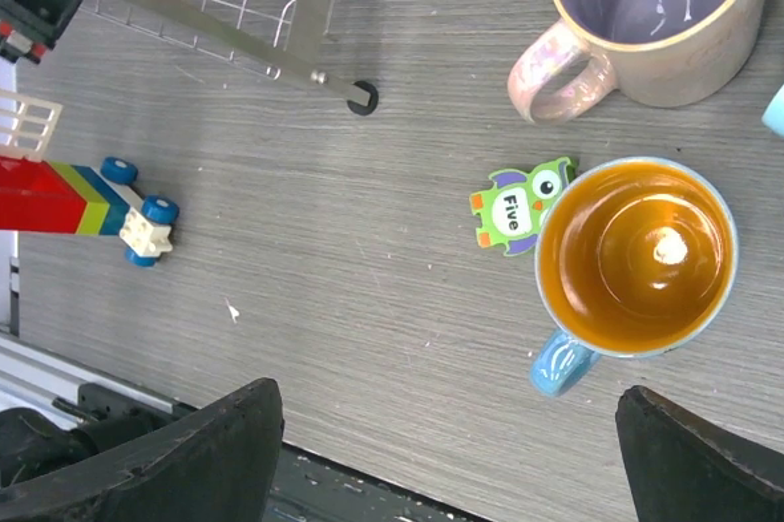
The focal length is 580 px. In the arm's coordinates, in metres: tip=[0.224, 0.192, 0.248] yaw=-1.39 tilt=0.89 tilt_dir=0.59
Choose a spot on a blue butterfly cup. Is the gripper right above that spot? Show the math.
Blue butterfly cup: at (566, 344)
Spot straight below the gripper: (576, 342)
Offset right in the picture: about -0.004 m
Offset up in the picture: about -0.001 m
Picture right, in the arm's axes = (cos(yaw), sin(yaw)) = (cos(-1.39), sin(-1.39)) = (0.180, -0.984)
Picture up, in the arm's axes = (-sin(yaw), cos(yaw)) = (0.984, 0.180)
Move = offset right * picture right + offset up * picture up = -0.004 * (0.180, -0.984) + (-0.001) * (0.984, 0.180) = (-0.002, 0.004) m
Target = tip + move = (0.224, 0.192) + (-0.002, 0.004) = (0.222, 0.196) m
Distance to move = sqrt((-0.002)^2 + 0.004^2) = 0.004 m
Lined up (within 0.02 m)? 0.004 < 0.02, so yes
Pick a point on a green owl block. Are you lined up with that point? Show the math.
Green owl block: at (510, 206)
Spot straight below the gripper: (576, 342)
Offset right in the picture: about -0.063 m
Offset up in the picture: about 0.076 m
Picture right, in the arm's axes = (cos(yaw), sin(yaw)) = (cos(-1.39), sin(-1.39)) = (0.180, -0.984)
Picture up, in the arm's axes = (-sin(yaw), cos(yaw)) = (0.984, 0.180)
Move = offset right * picture right + offset up * picture up = -0.063 * (0.180, -0.984) + 0.076 * (0.984, 0.180) = (0.063, 0.076) m
Target = tip + move = (0.224, 0.192) + (0.063, 0.076) = (0.287, 0.268) m
Distance to move = sqrt(0.063^2 + 0.076^2) = 0.099 m
Lined up (within 0.02 m)? 0.099 >= 0.02, so no
